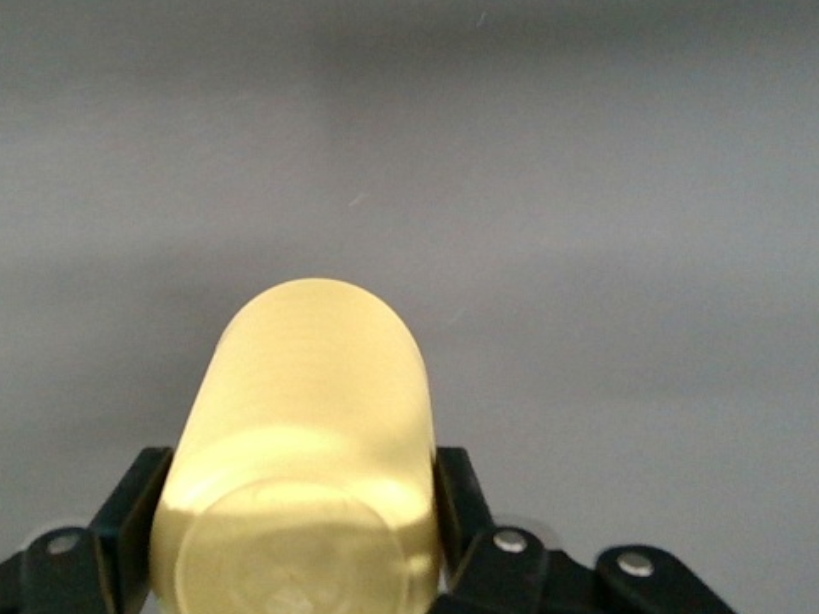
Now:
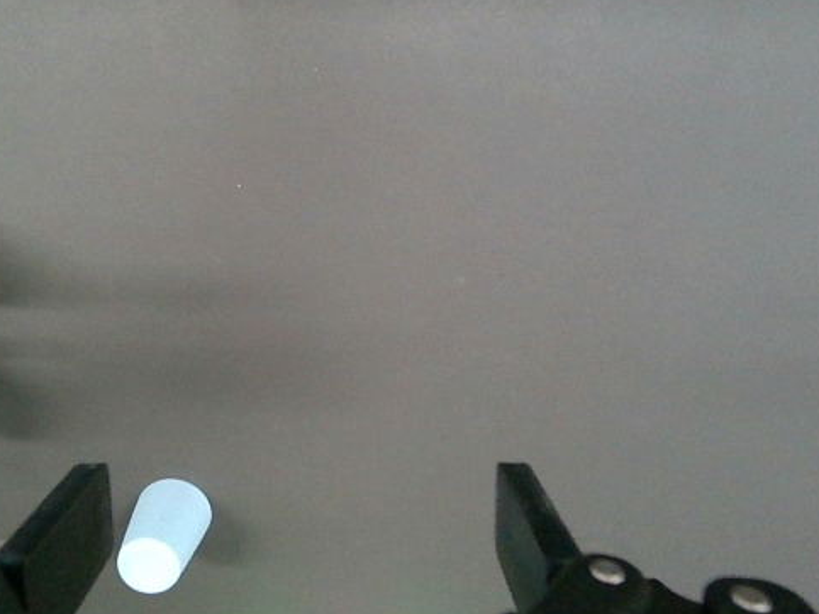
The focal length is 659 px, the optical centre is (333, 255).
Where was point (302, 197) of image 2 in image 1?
hidden
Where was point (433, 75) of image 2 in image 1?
[647, 293]
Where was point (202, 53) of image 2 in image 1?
hidden
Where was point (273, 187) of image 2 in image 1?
hidden
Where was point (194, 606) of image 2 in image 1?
out of view
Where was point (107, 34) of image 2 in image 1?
[154, 291]
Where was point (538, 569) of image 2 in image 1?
on the gripper
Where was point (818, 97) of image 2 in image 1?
out of view
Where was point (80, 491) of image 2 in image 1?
on the gripper
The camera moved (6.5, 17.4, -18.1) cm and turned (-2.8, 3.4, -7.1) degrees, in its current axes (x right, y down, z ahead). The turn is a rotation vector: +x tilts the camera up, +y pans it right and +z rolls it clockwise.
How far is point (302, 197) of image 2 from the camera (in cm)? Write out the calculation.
Same point in image 1: hidden, so can't triangulate
Depth by eye ≈ 58.1 cm
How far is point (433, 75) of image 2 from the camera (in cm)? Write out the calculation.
Same point in image 1: (647, 293)
Lens distortion: small
Corrected for the turn = (647, 293) rotated by (2.8, -3.4, 7.1) degrees = (595, 295)
Disparity in y = 295 - 75 = 220 px
Pixels from centre = 295 - 255 = 40 px
Depth = (focal length × move down - pixels from centre × move ahead) / disparity = (659 × 17.4 - 40 × (-18.1)) / 220 = (11466.6 - (-724)) / 220 = 12190.6 / 220 = 55.4 cm
